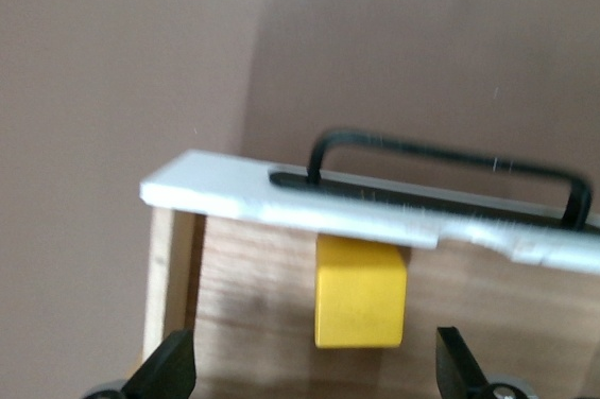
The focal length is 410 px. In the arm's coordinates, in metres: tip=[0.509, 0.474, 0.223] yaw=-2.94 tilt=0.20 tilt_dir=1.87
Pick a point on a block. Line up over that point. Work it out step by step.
Block: pixel (361, 291)
Spot straight below the gripper: (319, 257)
Error right in the image ≈ 0.023 m
Error up in the image ≈ -0.018 m
Image right, in the arm's axes = (cos(yaw), sin(yaw)) = (cos(-2.94), sin(-2.94)) = (-0.980, -0.200)
Image up, in the arm's axes = (-sin(yaw), cos(yaw)) = (0.200, -0.980)
Move = error right × image right + error up × image up = 0.023 × (-0.980, -0.200) + (-0.018) × (0.200, -0.980) = (-0.026, 0.013) m
Target = tip + move = (0.509, 0.474) + (-0.026, 0.013) = (0.483, 0.487) m
Distance to move = √((-0.026)² + 0.013²) = 0.029 m
Already lined up (within 0.02 m)? 0.029 ≥ 0.02, so no
